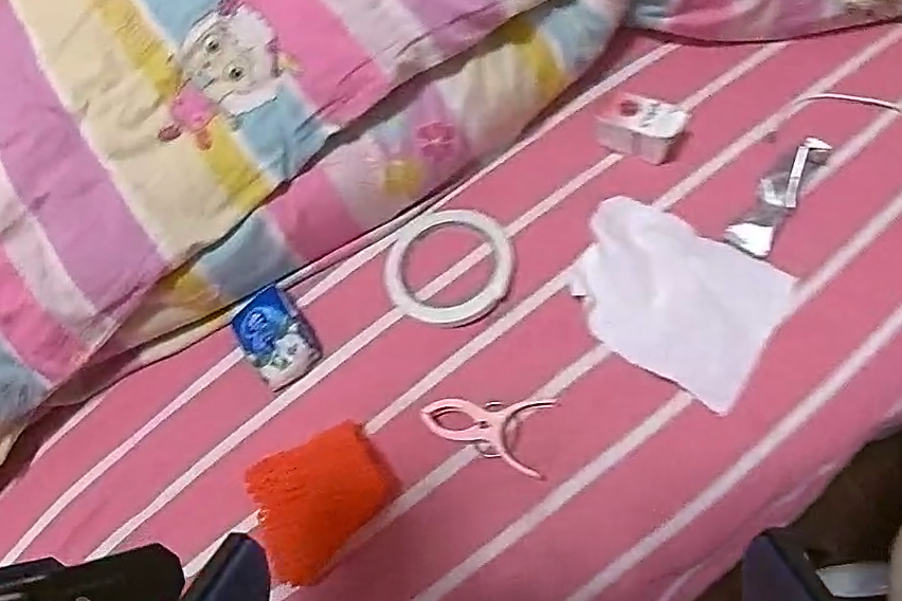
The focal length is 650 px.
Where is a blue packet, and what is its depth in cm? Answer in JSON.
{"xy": [277, 335], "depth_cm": 49.5}
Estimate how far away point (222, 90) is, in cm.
43.7
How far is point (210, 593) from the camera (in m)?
0.096
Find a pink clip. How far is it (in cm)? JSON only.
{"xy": [494, 425], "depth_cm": 45.8}
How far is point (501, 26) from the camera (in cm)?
46.8
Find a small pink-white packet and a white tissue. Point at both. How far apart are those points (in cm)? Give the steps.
Small pink-white packet: pixel (643, 126), depth ≈ 49.1 cm
White tissue: pixel (680, 306), depth ≈ 46.8 cm
Offset in the image plane ≈ 15.0 cm
Depth offset = 49.1 - 46.8 = 2.3 cm
Straight-line distance = √(offset in the image plane² + depth offset²) = √(15.0² + 2.3²) = 15.2 cm
